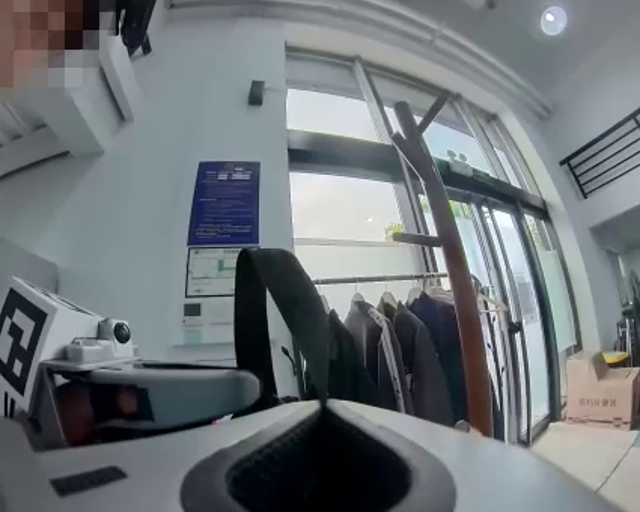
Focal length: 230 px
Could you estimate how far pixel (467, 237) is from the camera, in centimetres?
179.6cm
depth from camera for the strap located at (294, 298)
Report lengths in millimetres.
115mm
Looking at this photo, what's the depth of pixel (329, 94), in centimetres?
214.7cm
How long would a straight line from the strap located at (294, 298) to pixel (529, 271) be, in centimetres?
288.5cm
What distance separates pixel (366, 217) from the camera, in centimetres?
160.5cm
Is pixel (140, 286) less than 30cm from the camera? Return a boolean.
false
